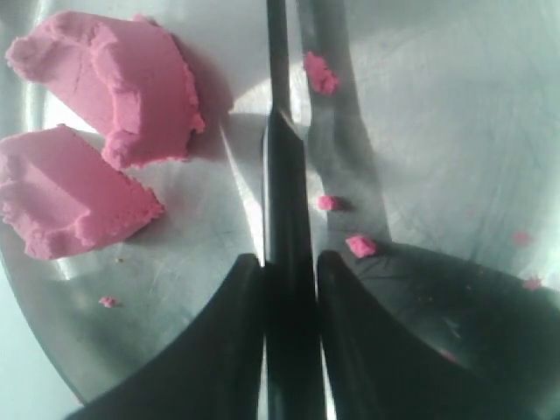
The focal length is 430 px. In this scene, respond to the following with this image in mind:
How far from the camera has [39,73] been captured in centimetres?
15.6

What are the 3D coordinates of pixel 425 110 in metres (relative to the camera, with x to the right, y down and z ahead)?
(0.042, -0.023, 0.124)

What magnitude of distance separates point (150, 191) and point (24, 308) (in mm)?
83

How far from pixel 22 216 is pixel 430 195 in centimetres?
14.7

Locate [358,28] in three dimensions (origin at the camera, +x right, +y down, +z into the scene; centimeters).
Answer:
(2.4, -5.0, 13.4)

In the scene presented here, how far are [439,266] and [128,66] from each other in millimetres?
112

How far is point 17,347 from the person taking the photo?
0.760 feet

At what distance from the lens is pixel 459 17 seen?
0.120 metres

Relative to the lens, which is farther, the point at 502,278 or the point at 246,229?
the point at 246,229

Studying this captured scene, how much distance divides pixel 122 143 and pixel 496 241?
0.115m

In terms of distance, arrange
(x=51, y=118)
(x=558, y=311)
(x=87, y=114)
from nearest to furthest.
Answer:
(x=558, y=311)
(x=87, y=114)
(x=51, y=118)

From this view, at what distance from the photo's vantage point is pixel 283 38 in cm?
14.5

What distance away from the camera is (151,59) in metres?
0.144

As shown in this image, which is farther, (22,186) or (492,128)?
(22,186)

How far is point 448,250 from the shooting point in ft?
0.398

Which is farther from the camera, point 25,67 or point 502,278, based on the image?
point 25,67

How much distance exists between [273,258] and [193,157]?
68 mm

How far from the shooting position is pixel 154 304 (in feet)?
0.578

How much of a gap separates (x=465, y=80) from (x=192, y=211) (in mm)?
104

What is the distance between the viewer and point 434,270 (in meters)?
0.123

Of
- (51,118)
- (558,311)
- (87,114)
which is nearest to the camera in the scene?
(558,311)

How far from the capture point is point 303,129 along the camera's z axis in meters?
0.142

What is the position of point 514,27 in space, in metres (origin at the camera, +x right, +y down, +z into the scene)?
(0.061, -0.042, 0.113)
